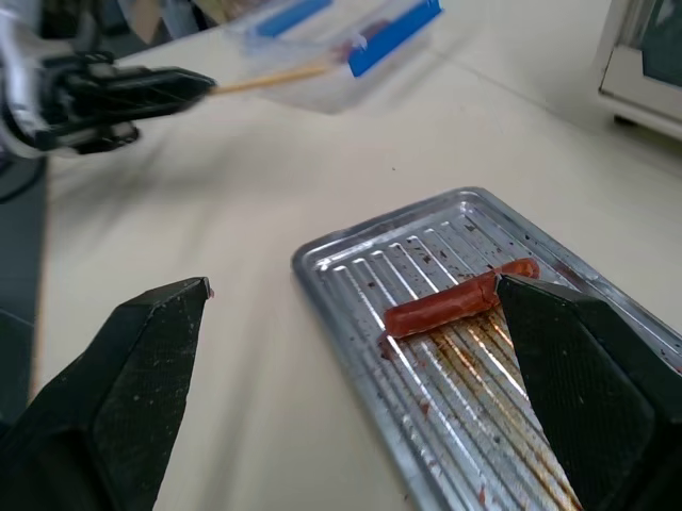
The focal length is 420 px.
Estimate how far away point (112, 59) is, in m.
0.284
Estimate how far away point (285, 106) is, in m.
0.442
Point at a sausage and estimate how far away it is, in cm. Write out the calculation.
Pixel: (472, 297)
Opposite edges: (457, 286), (468, 315)
Size in the image = √((468 − 457)² + (315 − 286)²) = 31 px
Physical size ≈ 1.6 cm
Depth = focal length × physical size ÷ size in the image = 420 × 1.6 ÷ 31 = 21.7 cm
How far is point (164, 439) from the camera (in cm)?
7.4
